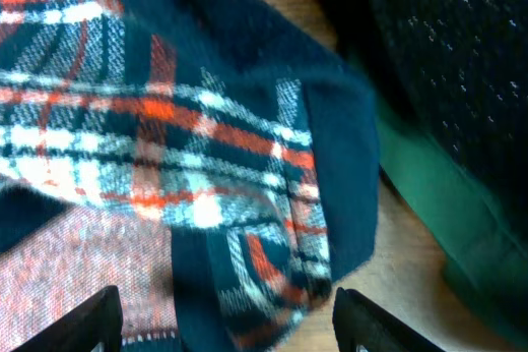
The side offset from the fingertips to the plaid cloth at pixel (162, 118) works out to 0.020 m left.
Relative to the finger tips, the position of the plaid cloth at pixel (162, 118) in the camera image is higher.
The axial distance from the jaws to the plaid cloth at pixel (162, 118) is 0.019 m.
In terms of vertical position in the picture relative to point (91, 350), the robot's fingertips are further up.
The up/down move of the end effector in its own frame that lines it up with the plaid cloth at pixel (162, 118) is 0.049 m up.
